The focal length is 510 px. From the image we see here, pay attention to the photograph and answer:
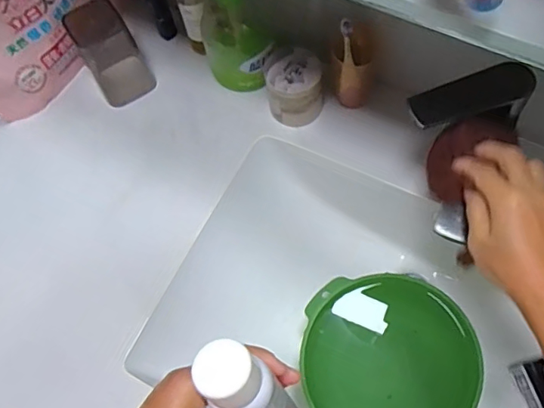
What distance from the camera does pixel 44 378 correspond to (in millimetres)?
606

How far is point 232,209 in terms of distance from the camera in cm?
58.1

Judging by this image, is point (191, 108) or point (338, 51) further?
point (191, 108)

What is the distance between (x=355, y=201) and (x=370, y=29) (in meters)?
0.198

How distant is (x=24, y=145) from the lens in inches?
24.70

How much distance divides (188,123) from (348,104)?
7.54 inches

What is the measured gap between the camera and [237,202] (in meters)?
0.583

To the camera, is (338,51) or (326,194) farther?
(326,194)

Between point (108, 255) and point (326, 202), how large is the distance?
26.4 centimetres

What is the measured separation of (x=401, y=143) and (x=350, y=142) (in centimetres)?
6.1

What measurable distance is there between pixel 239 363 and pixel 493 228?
213mm

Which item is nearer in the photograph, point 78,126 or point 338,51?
point 338,51

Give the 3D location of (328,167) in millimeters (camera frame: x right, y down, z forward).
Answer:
(70, -44, 612)

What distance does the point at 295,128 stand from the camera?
609mm

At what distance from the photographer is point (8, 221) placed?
1.945 ft

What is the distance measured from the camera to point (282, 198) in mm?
604

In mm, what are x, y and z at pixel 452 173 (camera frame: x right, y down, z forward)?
(155, -26, 422)

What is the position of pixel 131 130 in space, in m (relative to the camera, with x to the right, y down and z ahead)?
(-0.164, -0.086, 0.623)

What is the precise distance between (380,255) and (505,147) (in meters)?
0.258

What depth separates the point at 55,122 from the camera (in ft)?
2.086

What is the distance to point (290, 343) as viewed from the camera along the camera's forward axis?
0.605 m
